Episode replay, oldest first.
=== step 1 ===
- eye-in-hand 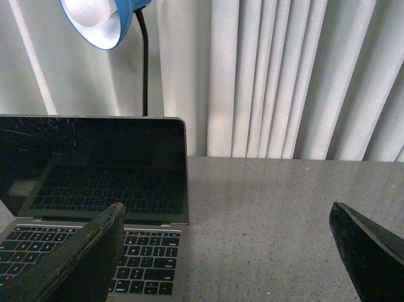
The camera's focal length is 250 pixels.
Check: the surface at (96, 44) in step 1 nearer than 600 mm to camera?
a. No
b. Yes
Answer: b.
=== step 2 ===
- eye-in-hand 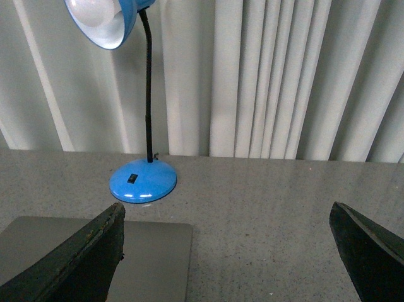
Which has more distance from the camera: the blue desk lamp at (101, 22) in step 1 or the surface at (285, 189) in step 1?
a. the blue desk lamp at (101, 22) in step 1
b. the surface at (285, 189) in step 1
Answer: b.
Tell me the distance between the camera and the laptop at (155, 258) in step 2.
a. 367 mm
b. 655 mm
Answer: a.
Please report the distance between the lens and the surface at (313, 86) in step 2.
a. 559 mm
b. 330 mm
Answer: a.
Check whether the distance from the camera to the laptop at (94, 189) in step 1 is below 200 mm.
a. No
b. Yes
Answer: a.
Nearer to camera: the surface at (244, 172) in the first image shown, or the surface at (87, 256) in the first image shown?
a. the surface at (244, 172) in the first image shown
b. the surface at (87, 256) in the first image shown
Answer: b.
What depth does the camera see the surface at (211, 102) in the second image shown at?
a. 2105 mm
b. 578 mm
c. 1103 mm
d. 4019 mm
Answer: b.
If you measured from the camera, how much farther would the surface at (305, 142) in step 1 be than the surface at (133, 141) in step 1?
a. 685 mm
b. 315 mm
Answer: b.
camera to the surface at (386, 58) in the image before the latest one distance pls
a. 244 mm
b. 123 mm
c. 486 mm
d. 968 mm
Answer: c.
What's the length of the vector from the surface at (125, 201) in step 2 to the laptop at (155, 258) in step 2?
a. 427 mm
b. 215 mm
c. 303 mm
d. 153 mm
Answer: d.
